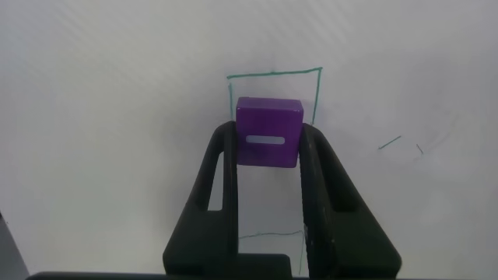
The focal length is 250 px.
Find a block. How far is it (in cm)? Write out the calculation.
Pixel: (268, 124)
Edge pixels: (266, 165), (270, 98)
Apparent size = sqrt((270 - 266)^2 + (165 - 98)^2) = 67 px
Real size ≈ 3.2 cm
Distance from the camera = focal length * real size / apparent size = 250 * 3.2 / 67 = 11.9 cm
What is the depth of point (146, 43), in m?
0.119
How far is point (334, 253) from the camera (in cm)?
6.4
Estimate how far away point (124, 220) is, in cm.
17.3
